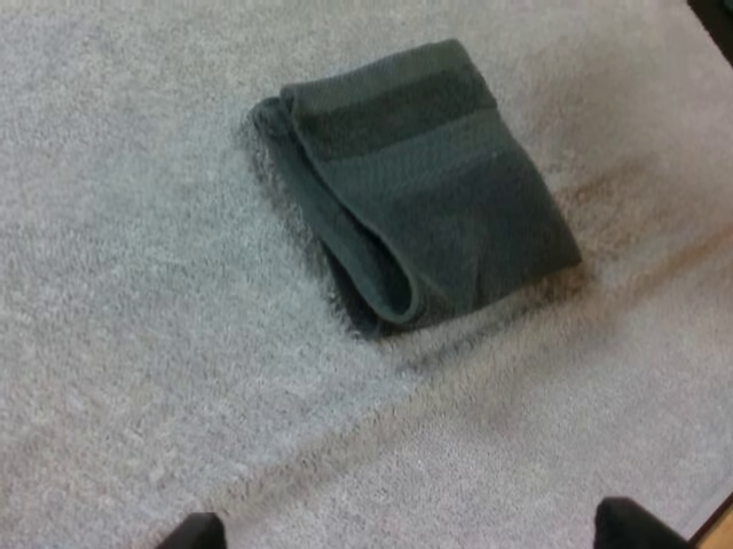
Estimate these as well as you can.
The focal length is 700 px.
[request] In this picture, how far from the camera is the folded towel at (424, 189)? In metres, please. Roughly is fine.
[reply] 0.35
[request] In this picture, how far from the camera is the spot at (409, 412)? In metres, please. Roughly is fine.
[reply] 0.31
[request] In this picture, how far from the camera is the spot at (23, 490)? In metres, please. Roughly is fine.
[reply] 0.24
